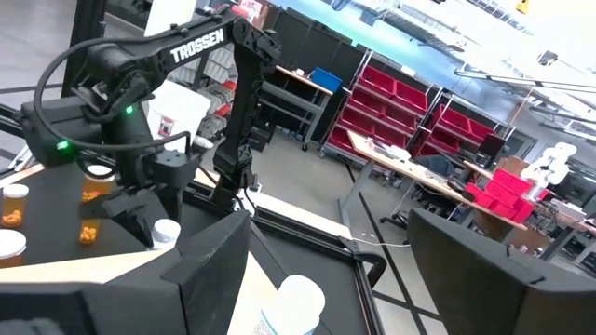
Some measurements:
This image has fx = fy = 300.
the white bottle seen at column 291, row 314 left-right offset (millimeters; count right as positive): -17
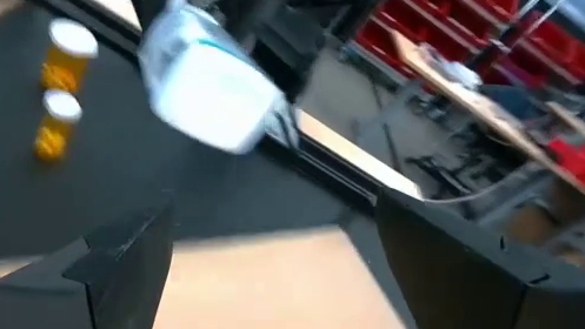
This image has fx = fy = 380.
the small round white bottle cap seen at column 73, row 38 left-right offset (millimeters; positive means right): -182
